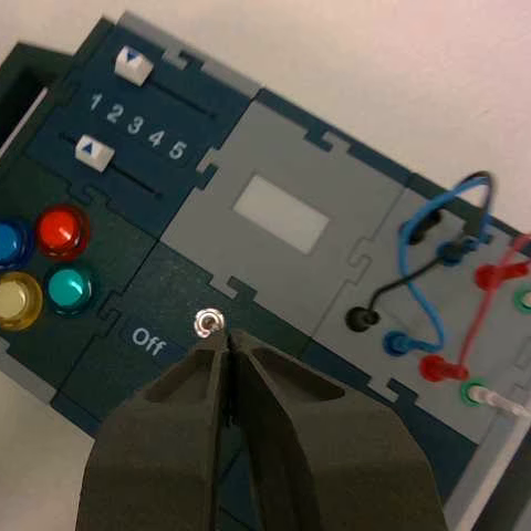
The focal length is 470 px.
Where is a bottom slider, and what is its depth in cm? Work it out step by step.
Location: (91, 153)
Edges: (76, 143), (109, 162)
Size in pixels = √((109 − 76)² + (162 − 143)²) = 38 px
True size ≈ 2.0 cm
Depth = focal length × true size ÷ size in pixels = 470 × 2.0 ÷ 38 = 24.7 cm
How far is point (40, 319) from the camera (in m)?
0.26
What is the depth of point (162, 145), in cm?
27.2
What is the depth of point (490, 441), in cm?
23.6
